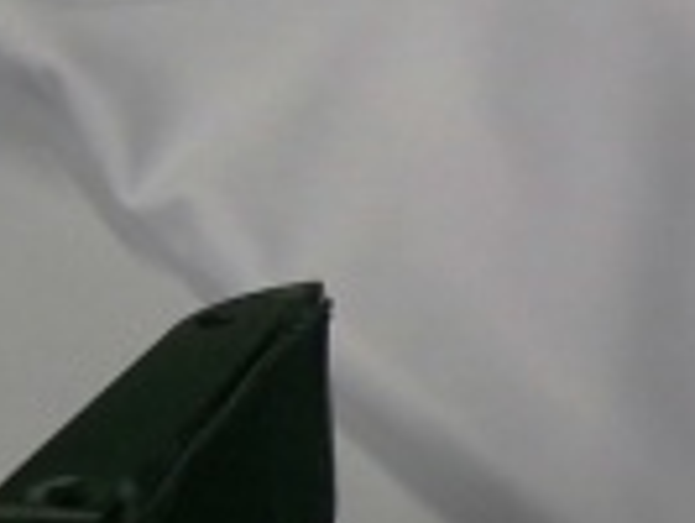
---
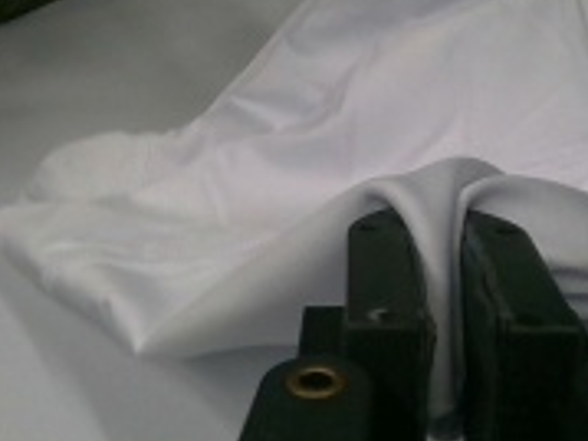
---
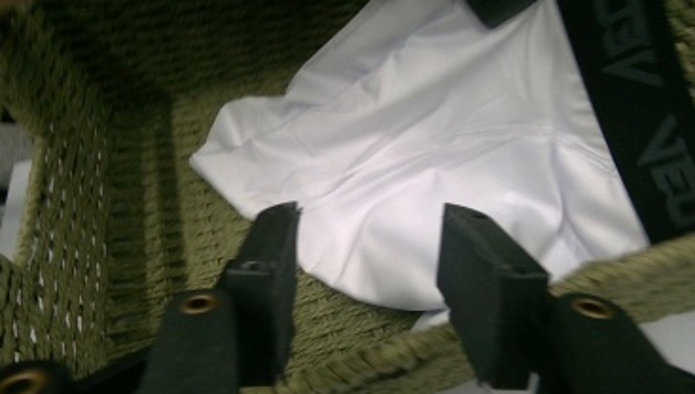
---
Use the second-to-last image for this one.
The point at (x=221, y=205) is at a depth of 0.24m.
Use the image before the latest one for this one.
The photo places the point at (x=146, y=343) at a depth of 0.21m.
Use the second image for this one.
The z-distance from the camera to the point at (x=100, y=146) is 0.27m.
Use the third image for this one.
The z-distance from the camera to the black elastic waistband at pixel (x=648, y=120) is 0.20m.
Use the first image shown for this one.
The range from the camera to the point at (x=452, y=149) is 0.17m.
